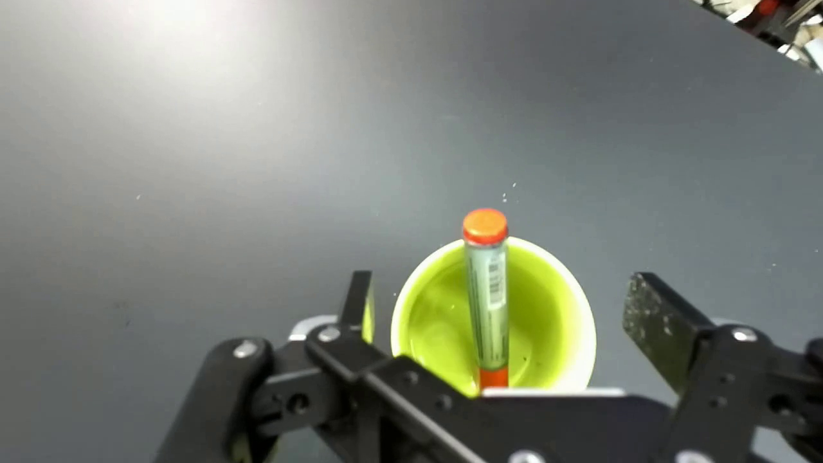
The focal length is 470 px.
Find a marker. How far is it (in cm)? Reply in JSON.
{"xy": [488, 302], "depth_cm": 20.4}
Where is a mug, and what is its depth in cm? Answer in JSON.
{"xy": [565, 302], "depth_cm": 21.0}
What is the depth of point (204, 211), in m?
0.31
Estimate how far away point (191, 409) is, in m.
0.09
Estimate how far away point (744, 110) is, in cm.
32.8
